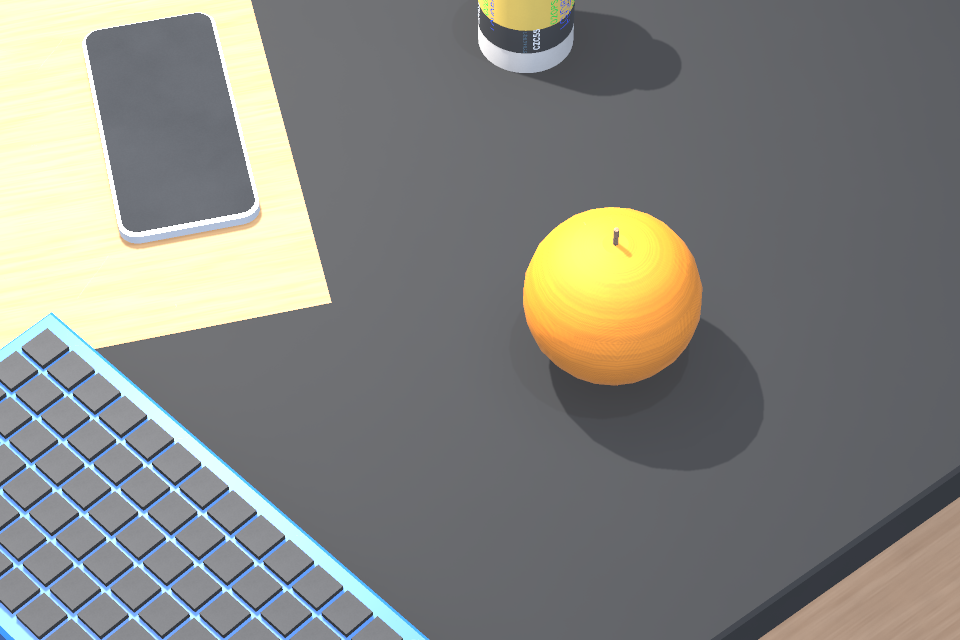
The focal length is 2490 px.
> How much is the distance from the spot at (523, 111) to the phone at (169, 128) in centimeters? Reply in plain English.
Around 18 centimeters.
> Does the gap between the lens and the phone at (169, 128) exceed 320 centimeters? Return a boolean.
false
> Depth of the spot at (60, 390) from the viewer in centimeters? Reply in plain English.
It's about 117 centimeters away.
> Report the depth value at the spot at (381, 145). Give it in centimeters. Reply in plain English.
Its depth is about 128 centimeters.
> Camera distance of the spot at (523, 111) in centimeters? Reply in plain English.
It's 130 centimeters away.
> Give the depth of the spot at (19, 597) relative to the camera. Give it in centimeters. Reply in plain English.
Its depth is about 110 centimeters.
> Please compute the straight-line distance between the spot at (381, 145) and the spot at (143, 563). Give it in centimeters. Reply in plain English.
Best guess: 28 centimeters.
